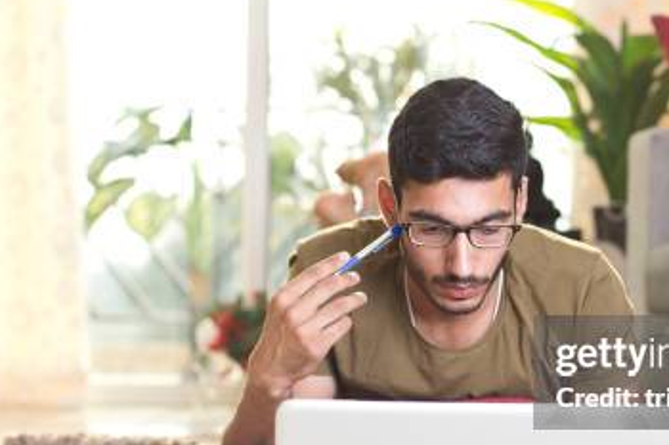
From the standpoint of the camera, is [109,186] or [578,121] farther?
[109,186]

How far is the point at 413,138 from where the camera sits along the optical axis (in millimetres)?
1884

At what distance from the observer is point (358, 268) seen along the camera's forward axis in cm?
209

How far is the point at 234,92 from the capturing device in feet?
15.6

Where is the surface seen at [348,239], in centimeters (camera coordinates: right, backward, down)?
(2, -211, 2)

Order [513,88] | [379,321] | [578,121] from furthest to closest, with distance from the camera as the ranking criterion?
[513,88]
[578,121]
[379,321]

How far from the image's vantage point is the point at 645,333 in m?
2.85

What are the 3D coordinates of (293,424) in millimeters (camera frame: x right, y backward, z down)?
(-42, -1606, 208)

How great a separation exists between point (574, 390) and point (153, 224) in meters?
2.89

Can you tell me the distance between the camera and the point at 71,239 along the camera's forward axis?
464 centimetres

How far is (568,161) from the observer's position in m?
4.54

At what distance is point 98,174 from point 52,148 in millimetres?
183

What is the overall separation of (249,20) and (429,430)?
324cm

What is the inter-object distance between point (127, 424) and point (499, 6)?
5.39 feet

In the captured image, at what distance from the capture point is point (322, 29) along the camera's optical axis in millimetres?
4749

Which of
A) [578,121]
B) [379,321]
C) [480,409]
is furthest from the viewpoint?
[578,121]

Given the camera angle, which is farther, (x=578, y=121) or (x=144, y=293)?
(x=144, y=293)

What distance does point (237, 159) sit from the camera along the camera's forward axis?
4748 millimetres

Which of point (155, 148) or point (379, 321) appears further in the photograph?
point (155, 148)

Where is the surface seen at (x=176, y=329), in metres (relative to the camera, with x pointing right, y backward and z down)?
(-0.48, -4.83, 0.33)

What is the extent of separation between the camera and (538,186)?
265 centimetres

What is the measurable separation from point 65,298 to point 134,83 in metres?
0.69

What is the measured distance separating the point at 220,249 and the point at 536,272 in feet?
9.04
